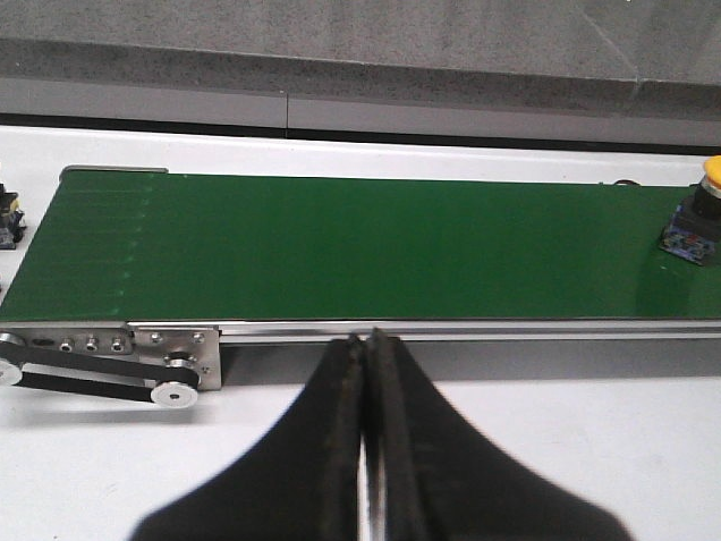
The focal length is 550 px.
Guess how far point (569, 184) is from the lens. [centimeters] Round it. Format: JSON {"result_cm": 48}
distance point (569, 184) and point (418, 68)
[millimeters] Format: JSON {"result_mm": 194}
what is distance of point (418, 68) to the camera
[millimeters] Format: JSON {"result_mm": 556}
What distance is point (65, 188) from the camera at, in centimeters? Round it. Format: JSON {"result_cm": 41}
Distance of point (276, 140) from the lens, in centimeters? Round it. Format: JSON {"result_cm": 61}
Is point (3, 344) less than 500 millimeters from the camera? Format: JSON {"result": true}
